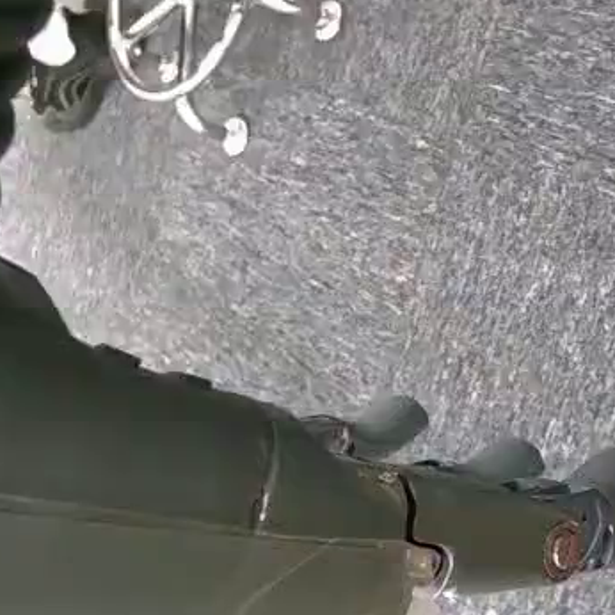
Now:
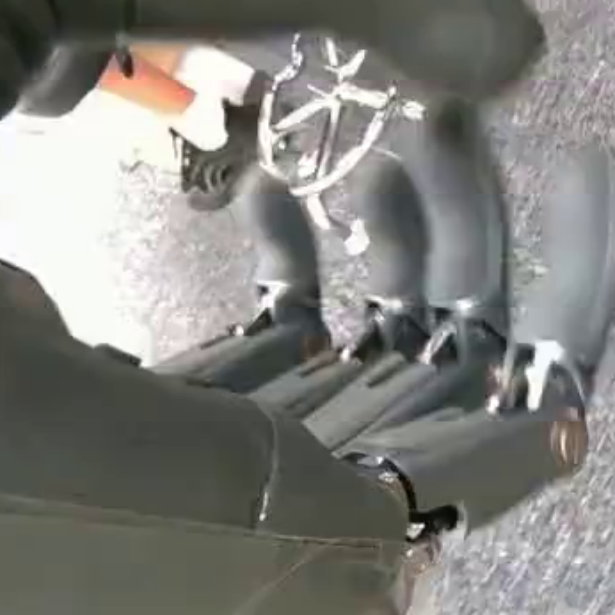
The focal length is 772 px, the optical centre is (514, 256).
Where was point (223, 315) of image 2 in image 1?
[106, 237]
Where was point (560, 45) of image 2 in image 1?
out of view
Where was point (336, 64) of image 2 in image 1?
out of view
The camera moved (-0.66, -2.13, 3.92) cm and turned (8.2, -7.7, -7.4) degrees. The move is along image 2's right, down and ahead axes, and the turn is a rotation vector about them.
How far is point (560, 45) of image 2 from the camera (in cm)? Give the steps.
In image 1: out of view, so can't triangulate
Depth by eye ≈ 91.7 cm
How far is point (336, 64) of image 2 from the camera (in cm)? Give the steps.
In image 1: out of view, so can't triangulate
Depth by eye ≈ 116.8 cm
